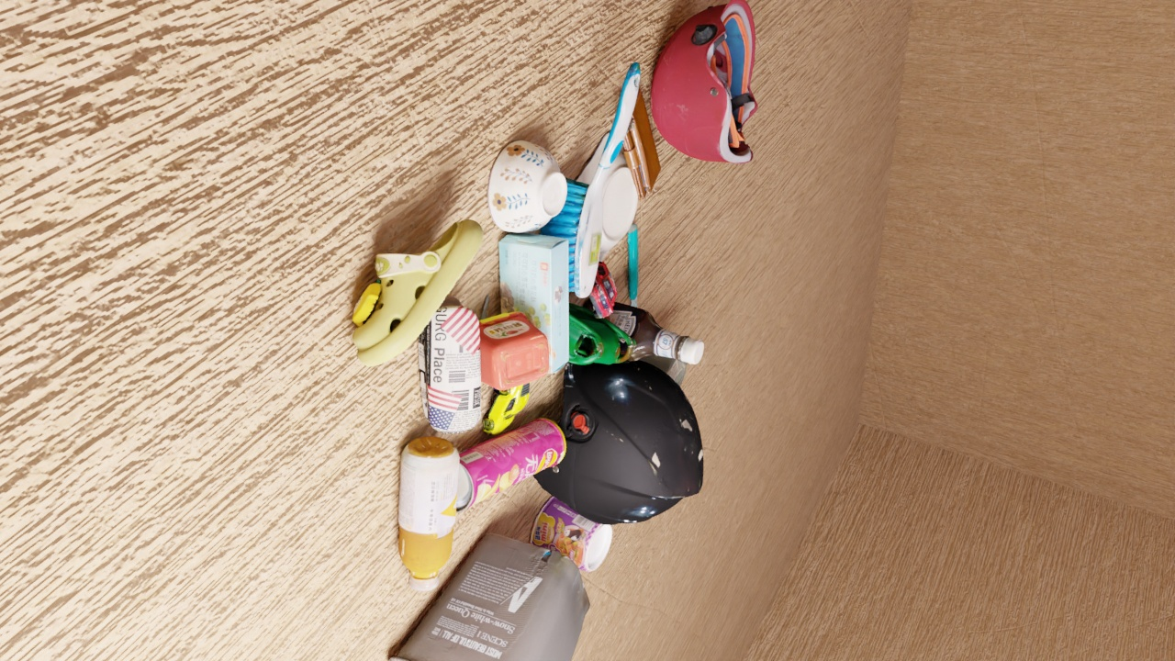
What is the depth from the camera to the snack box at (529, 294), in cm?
107.3
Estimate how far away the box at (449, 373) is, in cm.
96.5
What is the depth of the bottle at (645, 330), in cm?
123.9
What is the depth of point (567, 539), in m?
1.294
